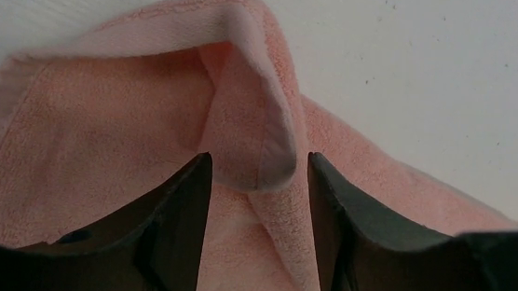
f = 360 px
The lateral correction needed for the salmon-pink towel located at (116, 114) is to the left.
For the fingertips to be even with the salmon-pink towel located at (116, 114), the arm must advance 1.1 in.
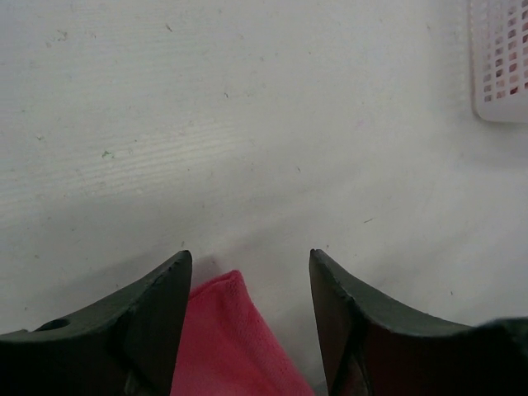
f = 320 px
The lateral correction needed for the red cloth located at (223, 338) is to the left.
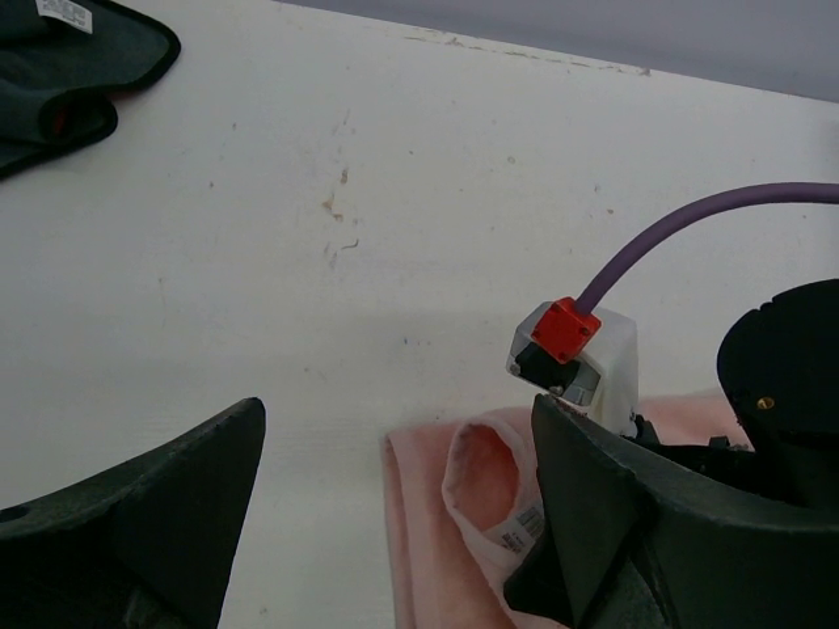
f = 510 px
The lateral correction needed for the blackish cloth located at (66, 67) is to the left.
